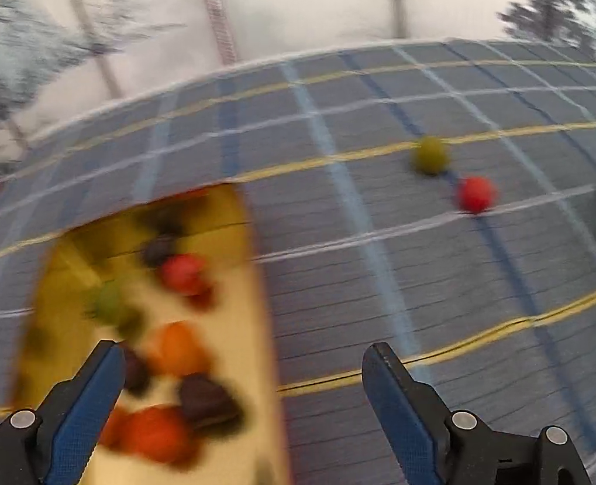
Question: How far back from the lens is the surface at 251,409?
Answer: 7.8 in

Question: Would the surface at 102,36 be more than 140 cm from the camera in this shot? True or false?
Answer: False

